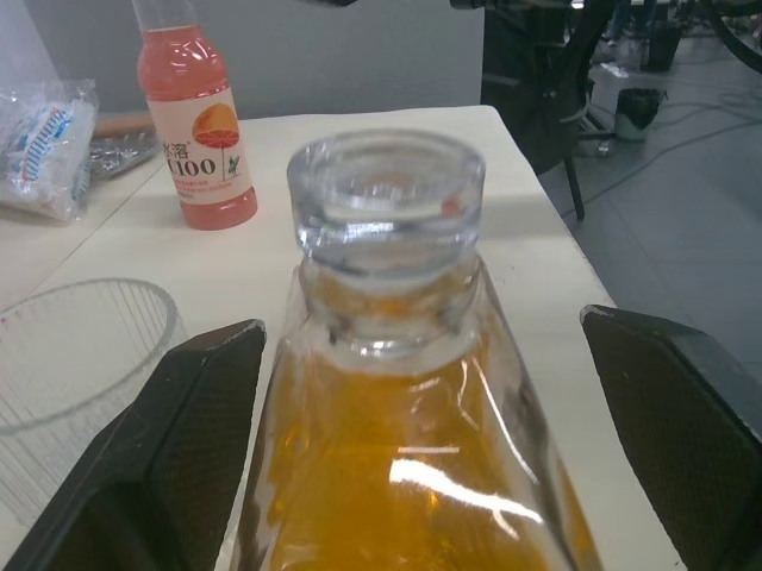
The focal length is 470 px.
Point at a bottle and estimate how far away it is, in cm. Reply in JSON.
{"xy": [181, 68], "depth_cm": 32.8}
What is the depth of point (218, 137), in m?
0.36
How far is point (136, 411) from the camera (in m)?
0.06
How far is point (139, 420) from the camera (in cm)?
6.1
